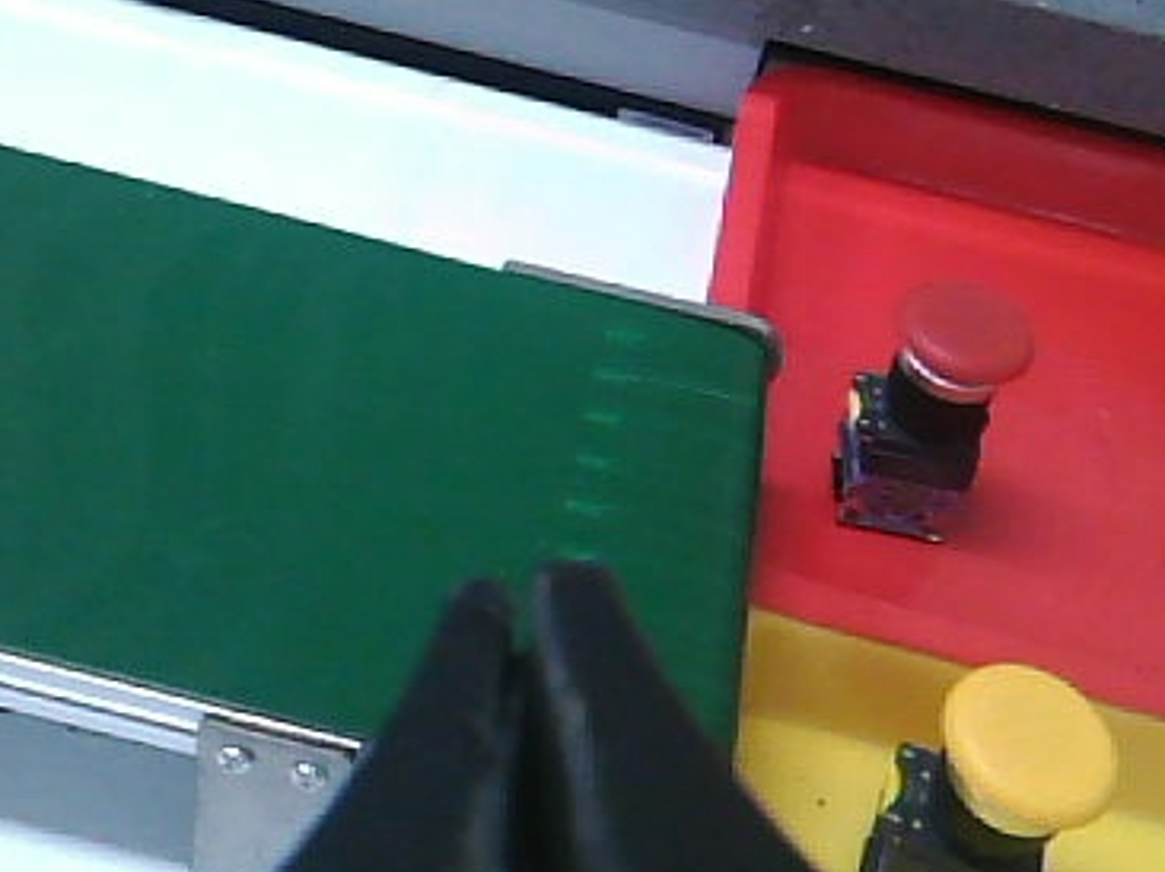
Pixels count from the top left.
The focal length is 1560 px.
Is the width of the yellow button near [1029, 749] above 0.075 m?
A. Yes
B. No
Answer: B.
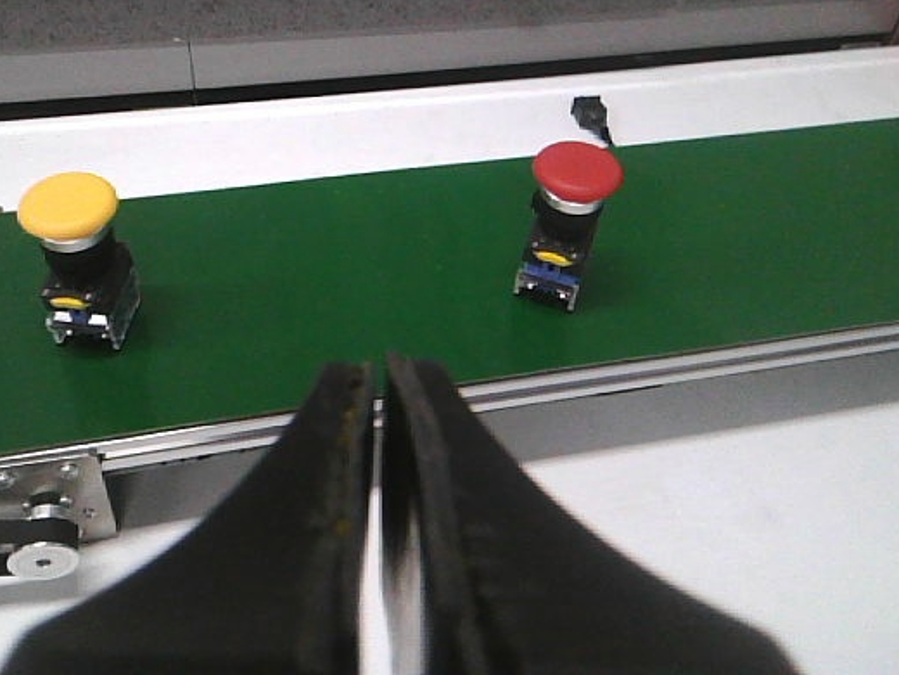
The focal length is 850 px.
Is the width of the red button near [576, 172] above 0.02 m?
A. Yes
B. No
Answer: A.
